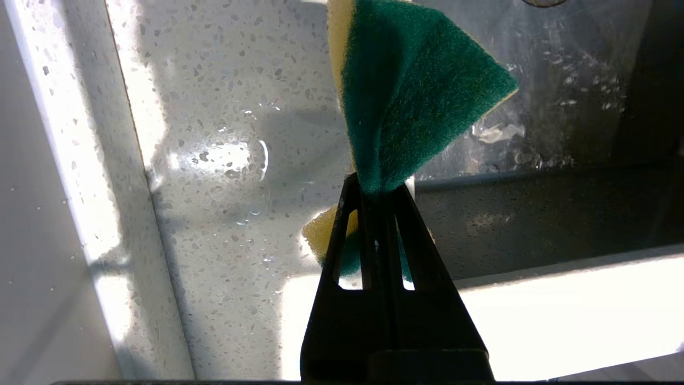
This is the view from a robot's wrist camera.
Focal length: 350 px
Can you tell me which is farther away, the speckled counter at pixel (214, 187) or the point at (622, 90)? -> the point at (622, 90)
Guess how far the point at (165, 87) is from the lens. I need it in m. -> about 0.180 metres
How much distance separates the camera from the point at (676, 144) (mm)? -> about 488 millimetres
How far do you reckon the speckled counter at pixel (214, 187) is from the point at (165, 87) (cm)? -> about 5.8 centimetres
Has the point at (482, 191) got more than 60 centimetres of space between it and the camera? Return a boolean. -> false
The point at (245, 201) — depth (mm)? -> about 204 millimetres
